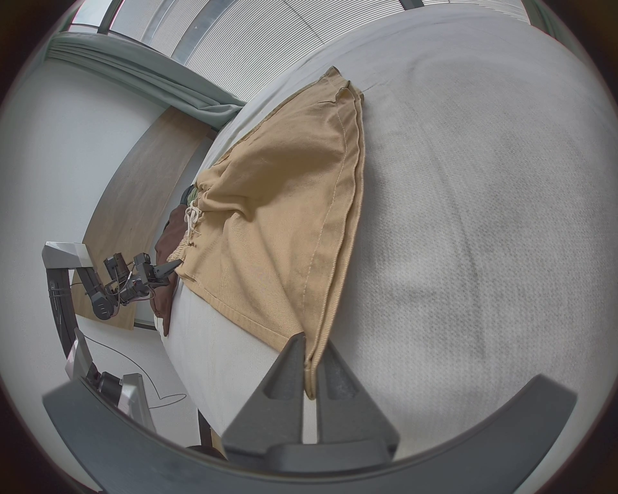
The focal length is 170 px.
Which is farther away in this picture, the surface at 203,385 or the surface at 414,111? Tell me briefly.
The surface at 203,385, it's more distant.
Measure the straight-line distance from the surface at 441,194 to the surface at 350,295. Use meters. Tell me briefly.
approx 0.079m
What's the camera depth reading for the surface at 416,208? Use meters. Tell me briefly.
I'd say 0.084m.
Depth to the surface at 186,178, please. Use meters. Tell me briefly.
I'd say 0.897m.
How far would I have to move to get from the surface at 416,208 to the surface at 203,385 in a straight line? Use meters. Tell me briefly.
About 0.320m, straight-line.
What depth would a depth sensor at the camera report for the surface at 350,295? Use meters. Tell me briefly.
Maybe 0.095m.
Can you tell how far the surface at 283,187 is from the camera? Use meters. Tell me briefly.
Maybe 0.155m.
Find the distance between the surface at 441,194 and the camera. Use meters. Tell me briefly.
0.076m.
